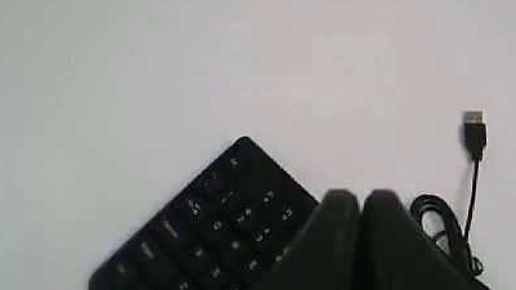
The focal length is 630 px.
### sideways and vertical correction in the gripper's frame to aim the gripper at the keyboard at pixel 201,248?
9.5 cm left, 15.9 cm down

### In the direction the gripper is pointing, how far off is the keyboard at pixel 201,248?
24.3 cm

